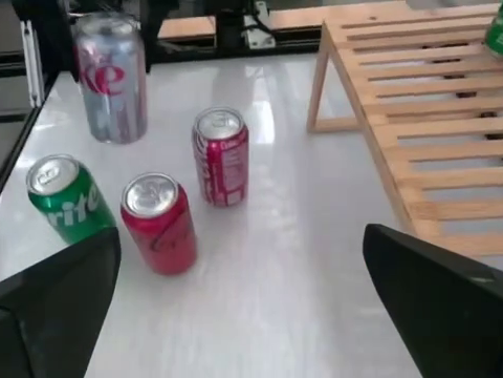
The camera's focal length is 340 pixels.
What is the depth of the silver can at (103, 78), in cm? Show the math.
True size: about 6.0 cm
Opposite edges: (81, 82), (144, 73)
Size in pixels = sqrt((144 - 81)^2 + (82 - 73)^2) = 64 px
Distance from the camera = focal length * true size / size in pixels = 340 * 6.0 / 64 = 31.9 cm
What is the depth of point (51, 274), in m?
0.07
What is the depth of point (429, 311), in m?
0.08
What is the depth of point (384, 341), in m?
0.34
